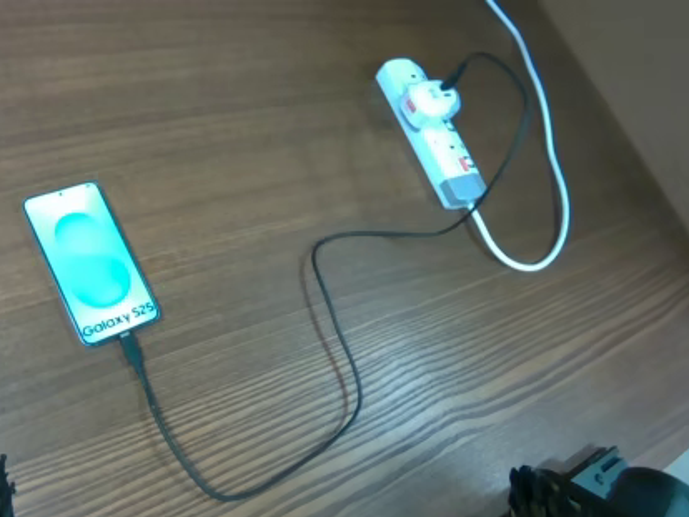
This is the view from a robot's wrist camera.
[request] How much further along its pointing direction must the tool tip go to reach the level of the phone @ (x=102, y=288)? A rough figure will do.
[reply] around 35 cm
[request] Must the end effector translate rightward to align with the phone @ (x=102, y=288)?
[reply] no
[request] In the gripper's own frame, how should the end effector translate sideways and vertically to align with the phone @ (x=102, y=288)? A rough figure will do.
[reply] 15 cm left / 12 cm down
